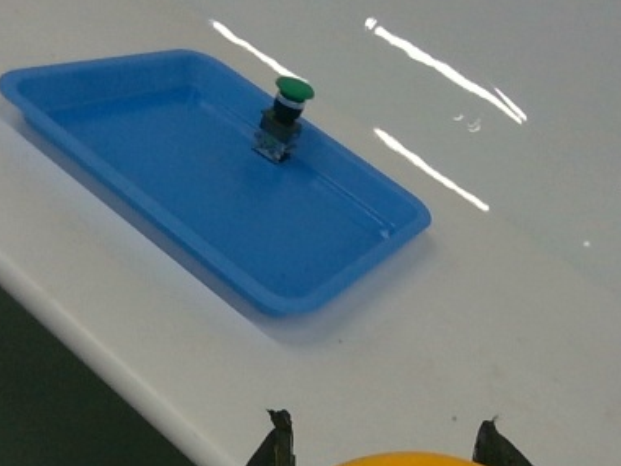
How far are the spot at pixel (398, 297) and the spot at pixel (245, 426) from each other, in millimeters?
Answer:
about 212 millimeters
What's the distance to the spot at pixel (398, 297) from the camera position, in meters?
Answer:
about 0.554 meters
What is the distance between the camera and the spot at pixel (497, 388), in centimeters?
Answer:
about 50.7 centimeters
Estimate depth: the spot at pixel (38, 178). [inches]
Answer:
about 19.7 inches
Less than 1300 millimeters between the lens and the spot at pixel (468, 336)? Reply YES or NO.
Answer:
YES
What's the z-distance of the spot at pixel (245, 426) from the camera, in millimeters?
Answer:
about 388 millimeters
